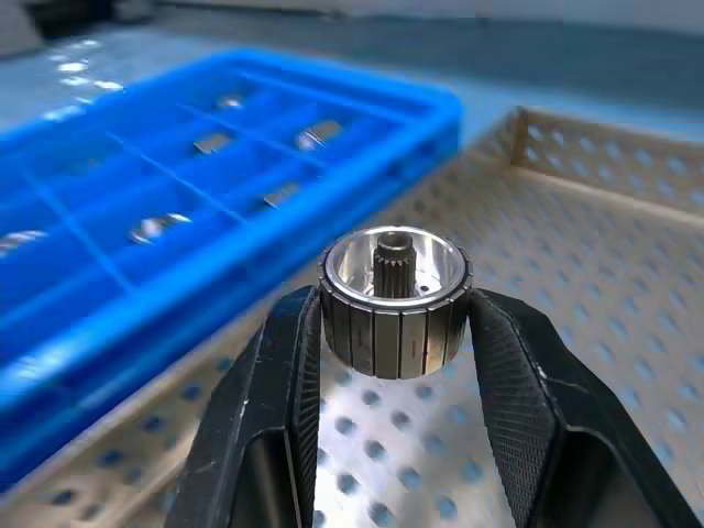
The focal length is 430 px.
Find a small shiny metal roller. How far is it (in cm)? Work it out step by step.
Pixel: (150, 228)
Opposite edges: (132, 240), (179, 213)
Span in pixels = sqrt((179 - 132)^2 + (240 - 213)^2) = 54 px
Actual span: about 2.7 cm
Depth = focal length * actual span / span in pixels = 430 * 2.7 / 54 = 21.5 cm
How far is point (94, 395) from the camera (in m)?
0.14
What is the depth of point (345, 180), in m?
0.18
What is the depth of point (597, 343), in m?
0.17
